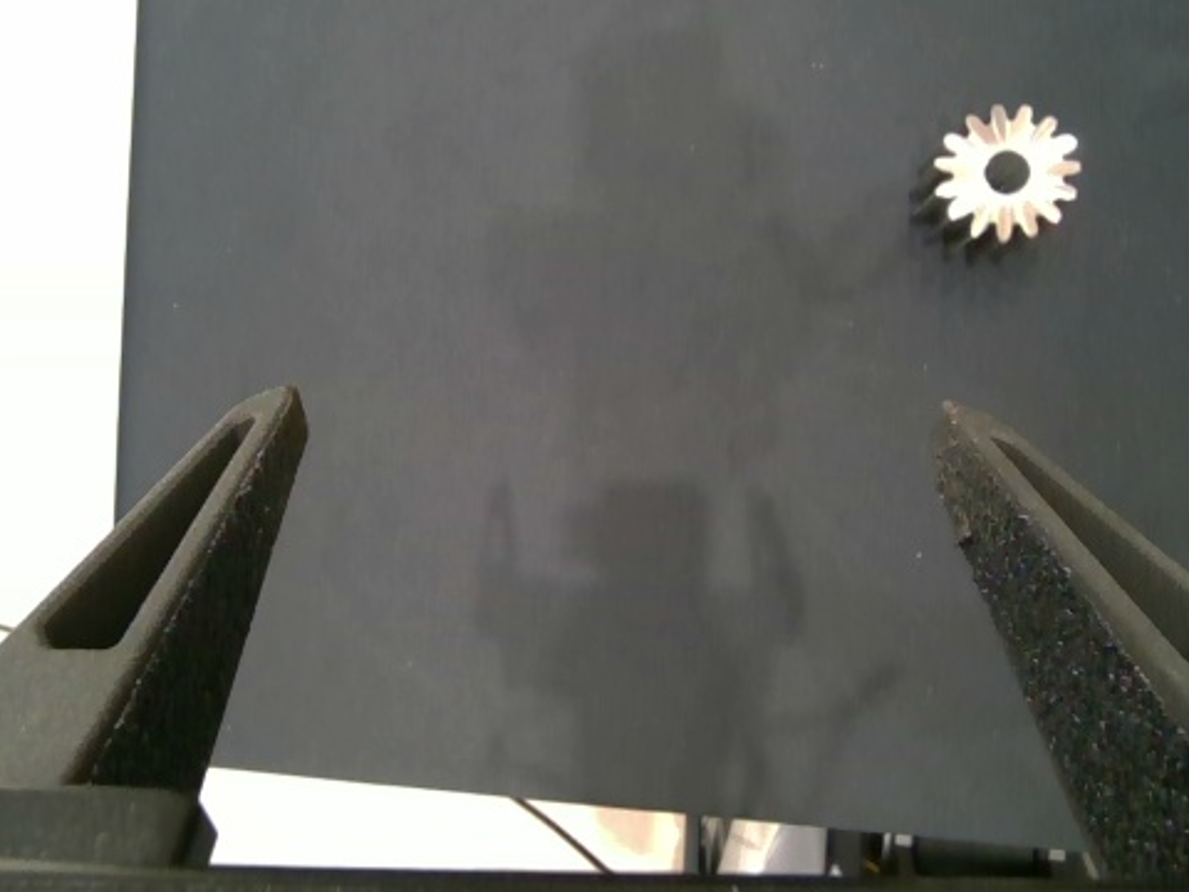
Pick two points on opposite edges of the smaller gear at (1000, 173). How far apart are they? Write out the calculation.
Actual size ≈ 4.7 cm
Endpoints: (933, 169), (1067, 177)
Size in the image = √((1067 − 933)² + (177 − 169)²) = 134 px
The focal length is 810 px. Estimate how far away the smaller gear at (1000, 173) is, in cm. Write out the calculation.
Depth = focal length × actual size / size in the image = 810 × 4.7 / 134 = 28.4 cm
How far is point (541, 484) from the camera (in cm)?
34.6
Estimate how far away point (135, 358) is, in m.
0.371
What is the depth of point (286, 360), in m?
0.361
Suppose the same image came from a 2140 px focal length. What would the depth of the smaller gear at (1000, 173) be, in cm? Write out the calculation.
Depth = focal length × actual size / size in the image = 2140 × 4.7 / 134 = 75.1 cm
